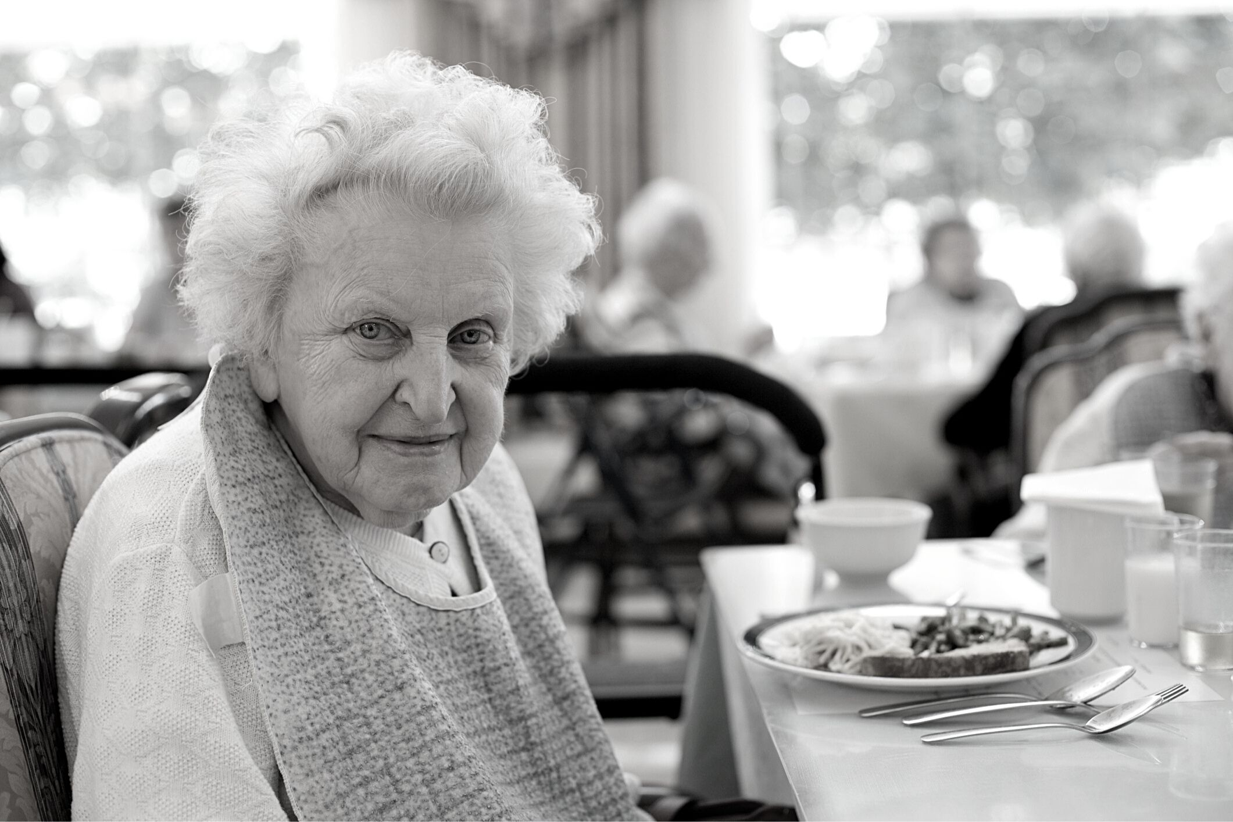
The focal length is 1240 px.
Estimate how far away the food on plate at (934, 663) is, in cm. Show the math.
Opposite edges: (857, 673), (1030, 653)
Physical size ≈ 14.8 cm
Size in pixels = √((1030 - 857)² + (673 - 653)²) = 174 px
Depth = focal length · physical size / size in pixels = 1240 · 14.8 / 174 = 105.5 cm
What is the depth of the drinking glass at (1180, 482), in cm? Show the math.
Opposite edges: (1206, 457), (1206, 526)
Physical size ≈ 8.1 cm
Size in pixels = 526 - 457 = 69 px
Depth = focal length · physical size / size in pixels = 1240 · 8.1 / 69 = 145.6 cm
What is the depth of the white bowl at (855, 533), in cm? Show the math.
Opposite edges: (796, 514), (931, 514)
Physical size ≈ 15.6 cm
Size in pixels = 931 - 796 = 135 px
Depth = focal length · physical size / size in pixels = 1240 · 15.6 / 135 = 143.3 cm
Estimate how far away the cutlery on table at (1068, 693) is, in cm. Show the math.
Opposite edges: (860, 716), (1135, 671)
Physical size ≈ 23.4 cm
Size in pixels = √((1135 - 860)² + (716 - 671)²) = 279 px
Depth = focal length · physical size / size in pixels = 1240 · 23.4 / 279 = 104.0 cm
